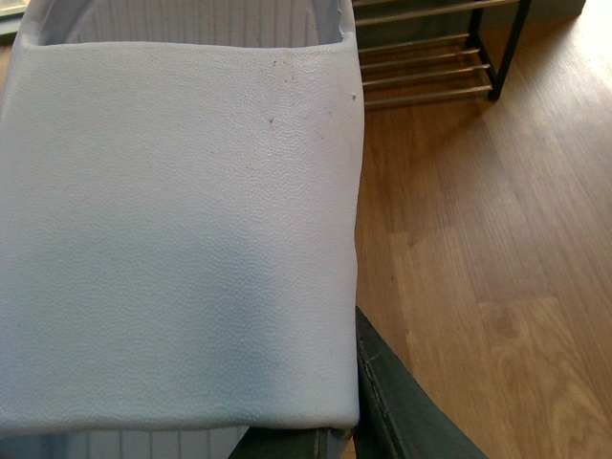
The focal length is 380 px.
dist the point at (356, 86) to the point at (566, 149), in cm? Roughly is fine. Reply in plain English.
A string stretched from the point at (356, 86) to the point at (566, 149) would measure 70 cm.

the depth at the point at (566, 149), in cm? Roughly is fine. Reply in plain English.
In camera coordinates, the point at (566, 149) has a depth of 63 cm.

Give me the direct distance from the point at (268, 117) to the point at (237, 227). In cm, please. Roughly is fine. Reply in plain English.
As the crow flies, the point at (268, 117) to the point at (237, 227) is 2 cm.

Need depth of the point at (356, 86) from the camera. In cm, please. Roughly is fine. Reply in plain English.
The distance from the camera to the point at (356, 86) comes out to 8 cm.

How far off is the point at (268, 117) from whoever took this picture, in cm? Roughly is fine. Reply in plain English.
The point at (268, 117) appears at a camera distance of 7 cm.

Could you estimate how far the point at (29, 185) is from the camera, in cm? Roughly is fine. Reply in plain English.
Seen from the camera, the point at (29, 185) lies at a depth of 7 cm.

Estimate the camera's range to the point at (382, 406). In cm, please. Roughly is fine. Reply in plain English.
The point at (382, 406) is at a depth of 6 cm.

Guess how far the point at (346, 296) is from the lens. In cm, please. Roughly is fine. Reply in plain English.
From the lens, the point at (346, 296) is about 7 cm away.

